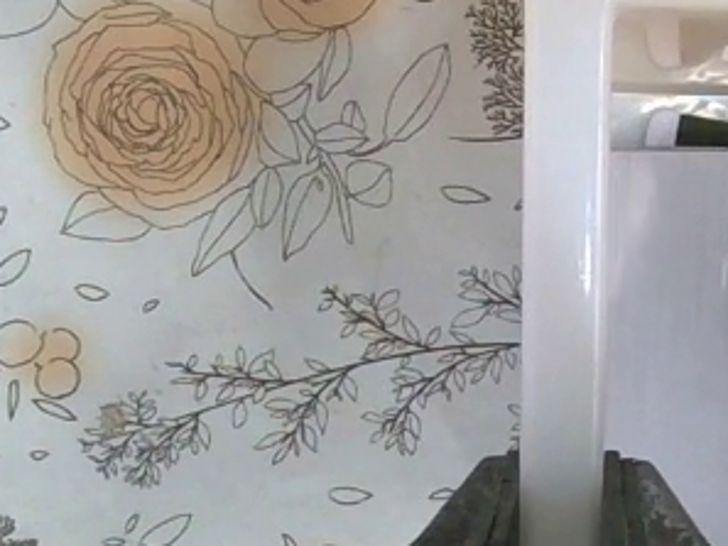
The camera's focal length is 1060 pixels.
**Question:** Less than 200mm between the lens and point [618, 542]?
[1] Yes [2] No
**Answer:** 1

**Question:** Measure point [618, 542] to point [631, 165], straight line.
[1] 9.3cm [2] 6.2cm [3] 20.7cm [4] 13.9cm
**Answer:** 1

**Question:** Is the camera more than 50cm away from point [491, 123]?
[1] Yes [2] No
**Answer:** 2

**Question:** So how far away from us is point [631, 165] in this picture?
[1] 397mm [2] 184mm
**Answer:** 2

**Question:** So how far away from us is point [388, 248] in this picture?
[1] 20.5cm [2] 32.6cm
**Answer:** 1

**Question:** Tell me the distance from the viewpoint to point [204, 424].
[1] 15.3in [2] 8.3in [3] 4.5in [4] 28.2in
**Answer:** 2

